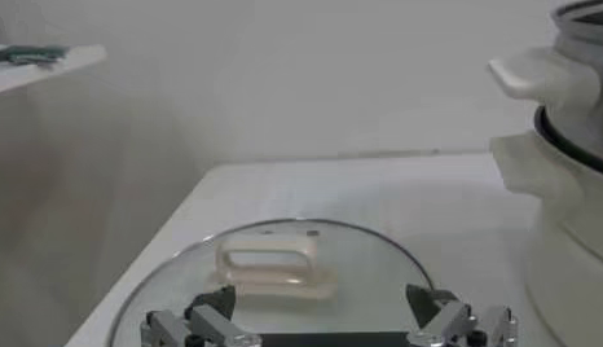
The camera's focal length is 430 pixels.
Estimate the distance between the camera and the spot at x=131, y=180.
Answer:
Estimated at 77.3 centimetres.
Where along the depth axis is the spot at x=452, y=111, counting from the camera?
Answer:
The spot at x=452, y=111 sits about 63.1 centimetres away.
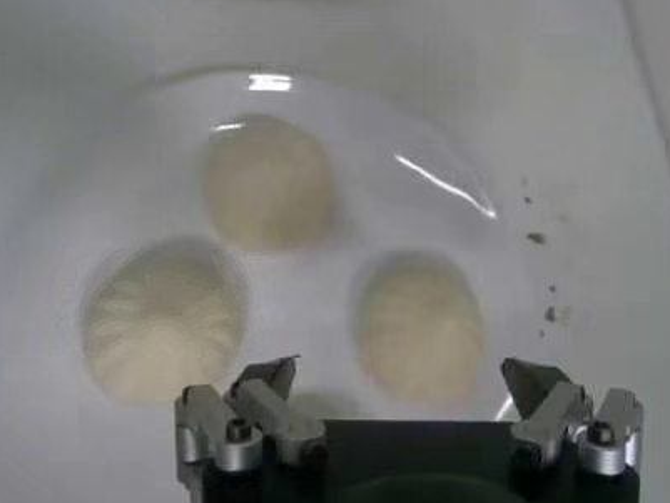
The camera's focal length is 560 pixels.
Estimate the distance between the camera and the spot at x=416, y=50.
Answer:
Estimated at 42.7 centimetres.
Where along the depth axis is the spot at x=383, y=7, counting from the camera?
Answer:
The spot at x=383, y=7 sits about 43.3 centimetres away.
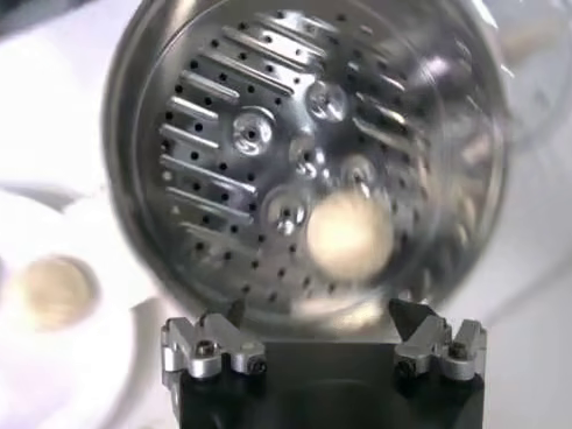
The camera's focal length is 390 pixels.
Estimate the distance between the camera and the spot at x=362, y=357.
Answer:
Estimated at 15.6 centimetres.
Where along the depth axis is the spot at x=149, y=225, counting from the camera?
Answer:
The spot at x=149, y=225 sits about 29.1 centimetres away.
